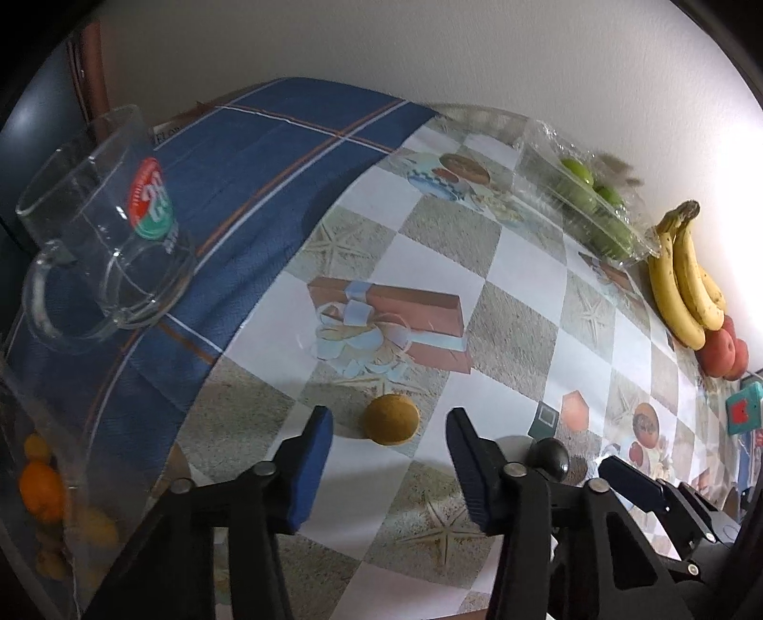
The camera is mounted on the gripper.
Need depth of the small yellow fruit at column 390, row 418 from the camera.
The small yellow fruit at column 390, row 418 sits about 12.5 cm away.
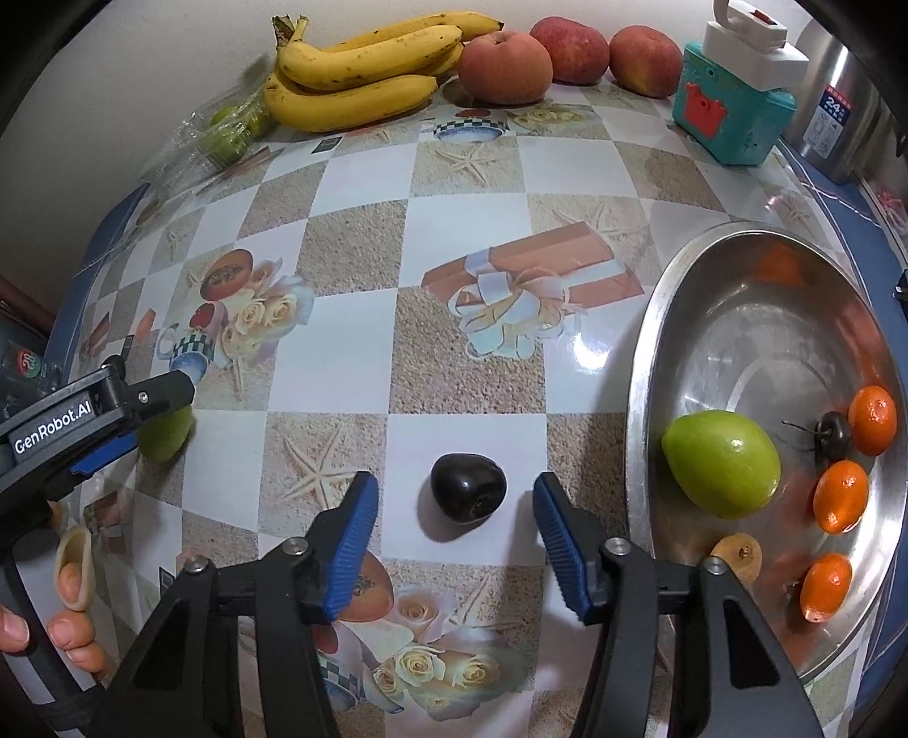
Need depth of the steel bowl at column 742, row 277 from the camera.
The steel bowl at column 742, row 277 sits about 12.4 cm away.
